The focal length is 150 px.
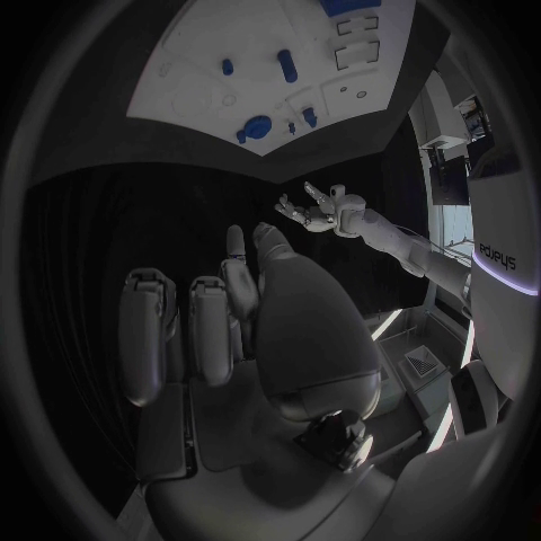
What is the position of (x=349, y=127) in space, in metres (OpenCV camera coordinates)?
(0.245, -0.336, 0.333)

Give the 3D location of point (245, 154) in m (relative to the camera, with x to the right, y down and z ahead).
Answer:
(-0.066, -0.280, 0.407)

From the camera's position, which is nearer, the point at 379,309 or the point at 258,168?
the point at 258,168

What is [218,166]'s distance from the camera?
419mm

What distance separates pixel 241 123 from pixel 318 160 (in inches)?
18.14

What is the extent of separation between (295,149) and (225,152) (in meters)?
0.236

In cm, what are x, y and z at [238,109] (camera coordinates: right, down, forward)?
(-5.2, -23.6, 21.7)

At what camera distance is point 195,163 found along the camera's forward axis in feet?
1.165

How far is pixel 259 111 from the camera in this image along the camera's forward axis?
234 mm

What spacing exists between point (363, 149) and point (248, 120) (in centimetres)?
54.1

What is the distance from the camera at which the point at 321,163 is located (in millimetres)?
640

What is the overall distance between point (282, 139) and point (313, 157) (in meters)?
0.248

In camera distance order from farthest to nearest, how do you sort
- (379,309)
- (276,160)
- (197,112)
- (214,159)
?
1. (379,309)
2. (276,160)
3. (214,159)
4. (197,112)

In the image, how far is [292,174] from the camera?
0.724 m

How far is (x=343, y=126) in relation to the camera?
327 millimetres

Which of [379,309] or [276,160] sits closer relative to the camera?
[276,160]

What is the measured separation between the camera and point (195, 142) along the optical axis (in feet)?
0.879

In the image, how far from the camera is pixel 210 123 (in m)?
0.227

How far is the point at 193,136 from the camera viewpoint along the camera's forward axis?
0.247m

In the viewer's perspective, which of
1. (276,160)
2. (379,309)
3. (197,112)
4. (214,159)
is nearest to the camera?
(197,112)

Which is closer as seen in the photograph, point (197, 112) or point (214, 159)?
point (197, 112)

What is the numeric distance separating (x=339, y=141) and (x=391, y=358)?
126.10 inches
